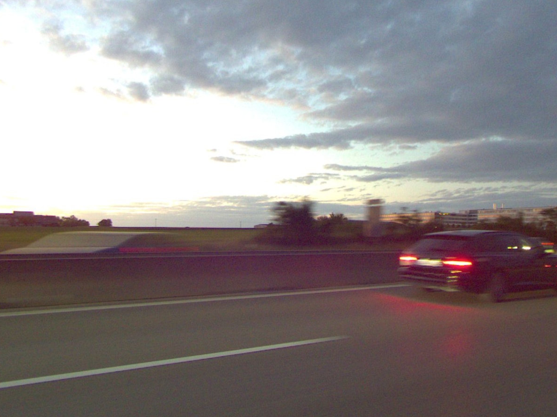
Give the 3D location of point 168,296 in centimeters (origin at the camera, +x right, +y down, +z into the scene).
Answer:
(-223, 173, 911)

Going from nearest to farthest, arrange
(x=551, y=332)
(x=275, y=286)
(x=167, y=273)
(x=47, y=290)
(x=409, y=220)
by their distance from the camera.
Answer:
1. (x=551, y=332)
2. (x=47, y=290)
3. (x=167, y=273)
4. (x=275, y=286)
5. (x=409, y=220)

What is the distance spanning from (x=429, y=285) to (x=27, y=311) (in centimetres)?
710

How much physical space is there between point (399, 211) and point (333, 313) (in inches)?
1755

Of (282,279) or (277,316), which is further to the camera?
(282,279)

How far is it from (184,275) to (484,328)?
5.64 metres

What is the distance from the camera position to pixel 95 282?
27.7 ft

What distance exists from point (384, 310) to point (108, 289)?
5.17 metres

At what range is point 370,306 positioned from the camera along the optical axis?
882 cm

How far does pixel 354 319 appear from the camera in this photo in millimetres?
7554

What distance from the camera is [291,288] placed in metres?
11.0

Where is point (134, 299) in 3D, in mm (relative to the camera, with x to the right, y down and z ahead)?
(-2786, 1693, 8646)

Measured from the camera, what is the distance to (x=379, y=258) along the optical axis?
346 inches

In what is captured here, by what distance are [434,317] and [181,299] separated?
4.73 metres

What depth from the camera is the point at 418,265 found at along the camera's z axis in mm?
8472

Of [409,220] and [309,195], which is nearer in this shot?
[309,195]

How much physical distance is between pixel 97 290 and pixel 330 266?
19.6 ft

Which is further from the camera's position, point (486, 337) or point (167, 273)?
point (167, 273)

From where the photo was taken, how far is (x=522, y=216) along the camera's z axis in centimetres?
6442

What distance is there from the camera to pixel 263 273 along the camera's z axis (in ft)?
35.2

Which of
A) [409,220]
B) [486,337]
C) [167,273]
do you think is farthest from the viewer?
[409,220]

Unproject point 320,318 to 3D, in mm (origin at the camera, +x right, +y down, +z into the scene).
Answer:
(676, 1728, 7546)

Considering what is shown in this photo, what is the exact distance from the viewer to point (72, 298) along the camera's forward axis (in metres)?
8.11
